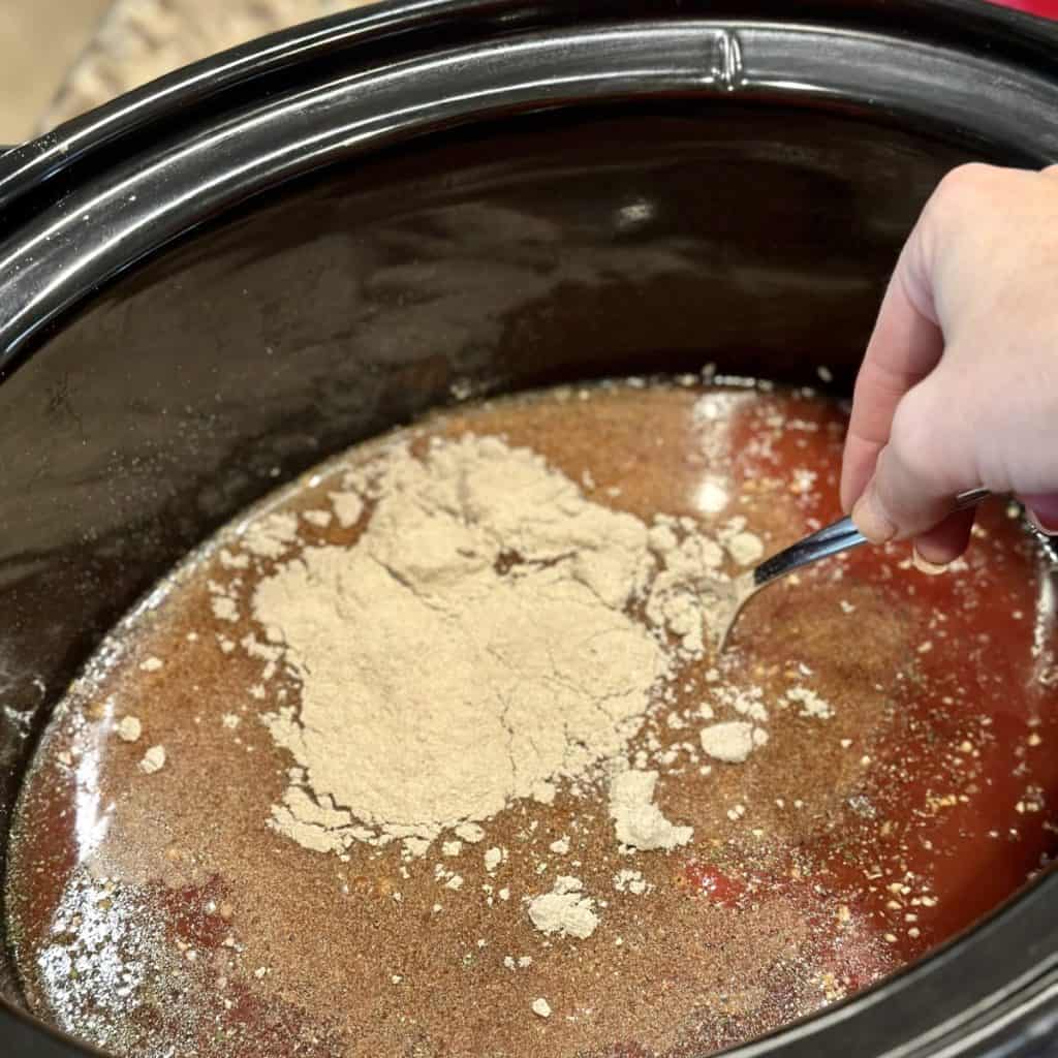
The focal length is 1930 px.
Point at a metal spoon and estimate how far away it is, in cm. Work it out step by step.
Location: (810, 555)
Edge pixels: (733, 595), (986, 489)
Span in the image = √((986 − 733)² + (595 − 489)²) = 274 px
True span ≈ 8.1 cm
Distance from the camera = focal length × true span / span in the image = 1930 × 8.1 / 274 = 57.1 cm
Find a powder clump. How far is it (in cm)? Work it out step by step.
Location: (643, 813)
Edge pixels: (615, 776), (667, 848)
Span in the image = √((667 − 615)² + (848 − 776)²) = 89 px
True span ≈ 2.6 cm
Distance from the camera = focal length × true span / span in the image = 1930 × 2.6 / 89 = 56.4 cm
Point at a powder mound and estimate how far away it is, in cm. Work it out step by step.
Location: (458, 646)
Edge pixels: (280, 830), (595, 505)
Span in the image = √((595 − 280)² + (830 − 505)²) = 453 px
True span ≈ 13.5 cm
Distance from the camera = focal length × true span / span in the image = 1930 × 13.5 / 453 = 57.5 cm
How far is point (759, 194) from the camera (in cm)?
61.1
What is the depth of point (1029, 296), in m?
0.448
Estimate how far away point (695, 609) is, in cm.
59.2
